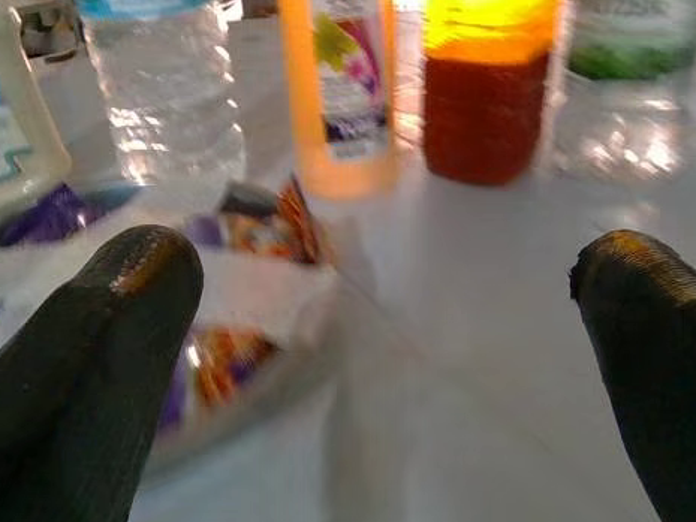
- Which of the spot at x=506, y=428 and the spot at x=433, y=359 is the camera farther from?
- the spot at x=433, y=359
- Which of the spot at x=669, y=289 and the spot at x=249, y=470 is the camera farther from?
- the spot at x=249, y=470
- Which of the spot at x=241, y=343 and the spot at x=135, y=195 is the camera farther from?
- the spot at x=135, y=195
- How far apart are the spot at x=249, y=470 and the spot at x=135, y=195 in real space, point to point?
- 128 millimetres
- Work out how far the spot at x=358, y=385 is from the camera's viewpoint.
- 185 millimetres
